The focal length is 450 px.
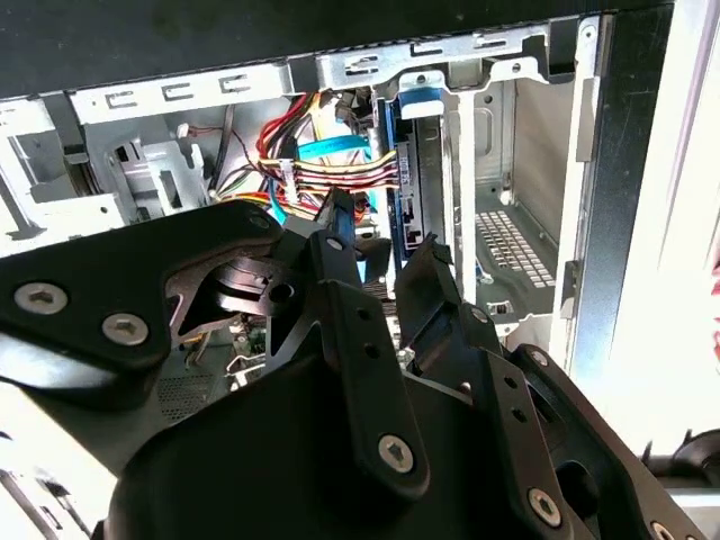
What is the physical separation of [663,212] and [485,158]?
0.162 meters

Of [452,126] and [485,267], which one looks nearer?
[452,126]

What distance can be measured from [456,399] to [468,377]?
0.45 inches

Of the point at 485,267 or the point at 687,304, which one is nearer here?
the point at 485,267

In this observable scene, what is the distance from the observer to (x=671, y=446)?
1.633 feet

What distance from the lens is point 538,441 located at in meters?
0.081

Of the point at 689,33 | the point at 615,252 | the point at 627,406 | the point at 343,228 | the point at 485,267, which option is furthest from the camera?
the point at 627,406

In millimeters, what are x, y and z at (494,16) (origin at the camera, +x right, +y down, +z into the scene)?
(45, -84, 147)

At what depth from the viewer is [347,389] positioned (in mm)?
71

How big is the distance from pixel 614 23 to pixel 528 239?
0.165 meters

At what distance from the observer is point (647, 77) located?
0.507 ft

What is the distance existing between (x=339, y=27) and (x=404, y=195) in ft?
0.231

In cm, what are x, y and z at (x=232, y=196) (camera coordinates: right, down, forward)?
(-8.8, -5.0, 31.1)

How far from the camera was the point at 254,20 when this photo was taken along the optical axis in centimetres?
14.9

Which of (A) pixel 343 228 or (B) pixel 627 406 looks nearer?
(A) pixel 343 228

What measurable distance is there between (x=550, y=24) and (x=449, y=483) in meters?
0.152

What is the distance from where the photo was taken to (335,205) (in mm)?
144

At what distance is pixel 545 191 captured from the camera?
0.919 feet

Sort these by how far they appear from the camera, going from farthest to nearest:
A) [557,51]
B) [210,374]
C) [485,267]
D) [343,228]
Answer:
[210,374] > [485,267] > [557,51] > [343,228]

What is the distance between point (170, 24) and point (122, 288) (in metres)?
0.119

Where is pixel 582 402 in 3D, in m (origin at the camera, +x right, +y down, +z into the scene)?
(0.053, 0.032, 0.105)

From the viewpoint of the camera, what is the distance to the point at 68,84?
0.523 ft

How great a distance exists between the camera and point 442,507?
0.219 ft
